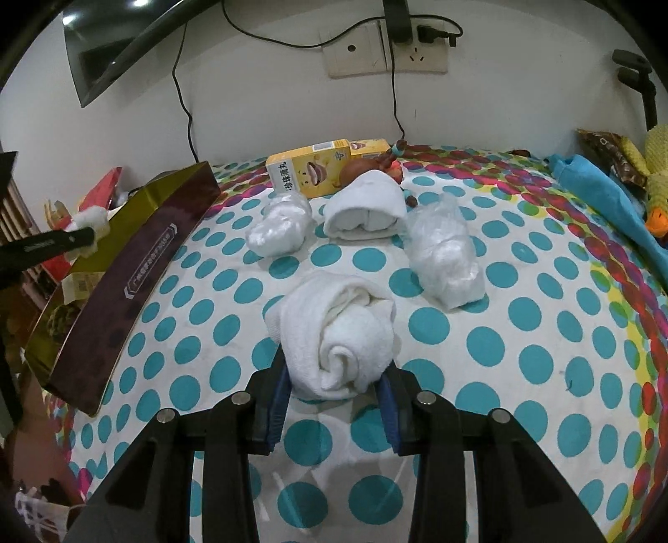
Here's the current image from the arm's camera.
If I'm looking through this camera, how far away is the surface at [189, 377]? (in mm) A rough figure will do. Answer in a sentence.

I'd estimate 141 millimeters.

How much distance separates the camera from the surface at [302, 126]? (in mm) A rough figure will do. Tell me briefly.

353 millimeters, roughly.

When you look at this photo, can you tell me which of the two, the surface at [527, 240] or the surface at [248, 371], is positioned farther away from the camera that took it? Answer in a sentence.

I think the surface at [527, 240].

